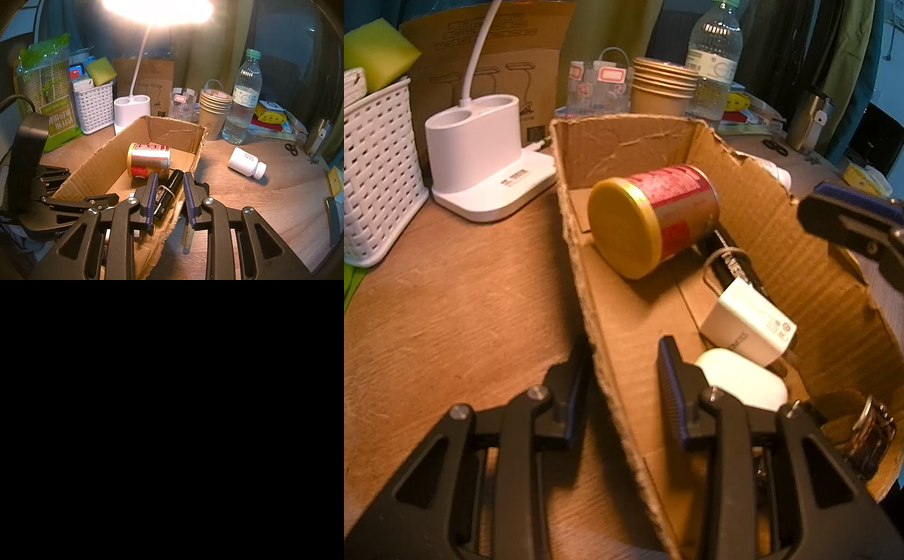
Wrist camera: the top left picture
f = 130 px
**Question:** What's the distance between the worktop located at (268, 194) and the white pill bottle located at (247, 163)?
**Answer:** 3.3 inches

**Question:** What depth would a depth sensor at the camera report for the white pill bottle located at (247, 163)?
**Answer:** 8.4 inches

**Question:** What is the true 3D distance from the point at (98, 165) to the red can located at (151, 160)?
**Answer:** 3.0 inches

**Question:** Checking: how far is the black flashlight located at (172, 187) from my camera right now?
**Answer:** 7.2 inches

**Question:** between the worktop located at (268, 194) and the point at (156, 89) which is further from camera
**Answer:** the point at (156, 89)

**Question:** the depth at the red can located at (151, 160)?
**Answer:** 7.2 inches

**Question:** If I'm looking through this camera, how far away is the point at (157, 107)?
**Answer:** 13.9 inches

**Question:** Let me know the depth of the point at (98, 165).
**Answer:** 6.6 inches

